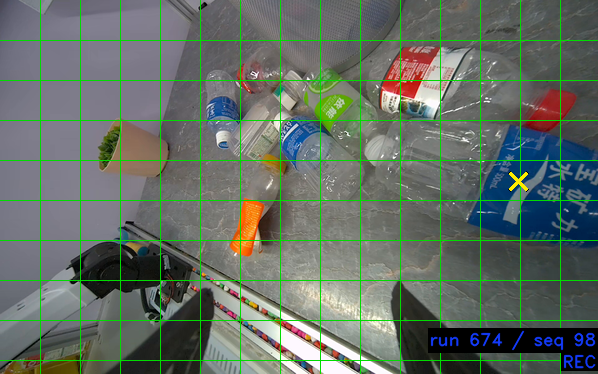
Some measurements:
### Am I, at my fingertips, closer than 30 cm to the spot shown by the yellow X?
yes

